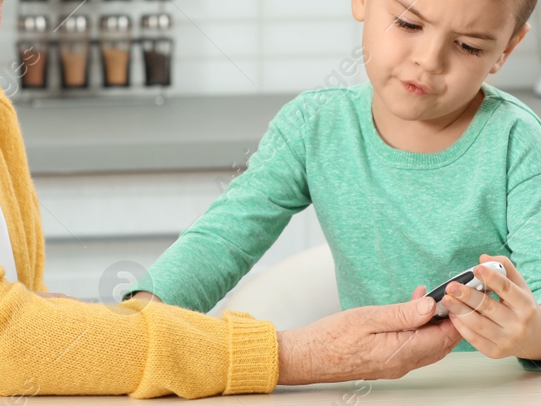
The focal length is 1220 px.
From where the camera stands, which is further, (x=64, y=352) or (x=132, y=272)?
(x=132, y=272)

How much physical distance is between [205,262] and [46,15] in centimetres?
143

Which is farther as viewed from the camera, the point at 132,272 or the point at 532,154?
the point at 132,272

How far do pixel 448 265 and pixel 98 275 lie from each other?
3.30ft

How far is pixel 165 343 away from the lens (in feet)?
3.01

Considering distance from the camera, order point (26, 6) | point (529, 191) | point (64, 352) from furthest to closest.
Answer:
point (26, 6)
point (529, 191)
point (64, 352)

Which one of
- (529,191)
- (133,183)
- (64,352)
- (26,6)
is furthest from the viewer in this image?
(26,6)

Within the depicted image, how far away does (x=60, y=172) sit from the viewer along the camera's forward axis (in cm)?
203

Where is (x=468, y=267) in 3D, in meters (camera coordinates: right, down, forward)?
(0.19, 0.06, 1.19)

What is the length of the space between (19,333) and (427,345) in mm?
309

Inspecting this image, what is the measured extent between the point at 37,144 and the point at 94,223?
0.16m

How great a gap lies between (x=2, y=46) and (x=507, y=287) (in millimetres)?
1843

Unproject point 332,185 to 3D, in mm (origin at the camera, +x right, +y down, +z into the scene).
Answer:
(63, -18, 1230)

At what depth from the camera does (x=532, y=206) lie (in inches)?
44.5

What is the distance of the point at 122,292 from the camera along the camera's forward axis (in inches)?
44.9

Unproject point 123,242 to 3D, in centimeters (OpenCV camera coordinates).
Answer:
(-25, 7, 206)

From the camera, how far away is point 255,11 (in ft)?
8.53

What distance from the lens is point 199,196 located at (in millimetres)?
2061

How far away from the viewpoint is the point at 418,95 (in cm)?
112

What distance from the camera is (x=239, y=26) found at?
102 inches

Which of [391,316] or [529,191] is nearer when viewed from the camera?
[391,316]

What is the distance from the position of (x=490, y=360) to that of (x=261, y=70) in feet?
5.35

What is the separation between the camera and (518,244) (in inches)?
43.7
